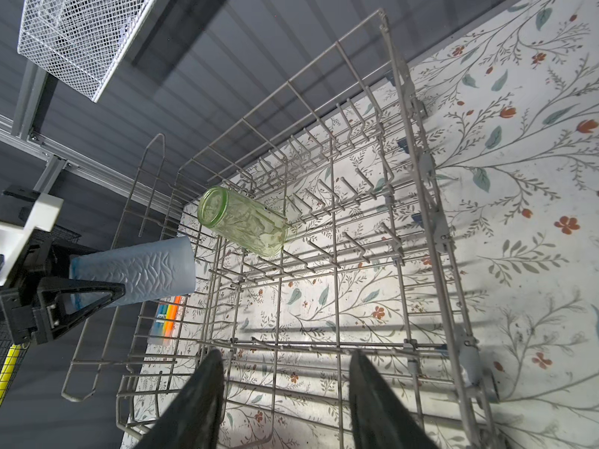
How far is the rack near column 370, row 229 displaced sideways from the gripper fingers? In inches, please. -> right: 5.3
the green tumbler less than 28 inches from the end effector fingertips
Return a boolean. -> True
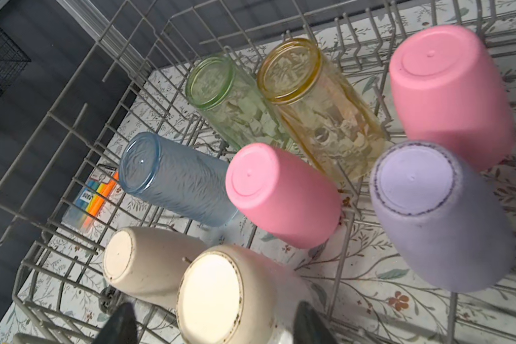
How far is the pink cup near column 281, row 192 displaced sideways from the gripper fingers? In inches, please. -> right: 2.3
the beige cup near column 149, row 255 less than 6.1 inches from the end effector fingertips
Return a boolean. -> False
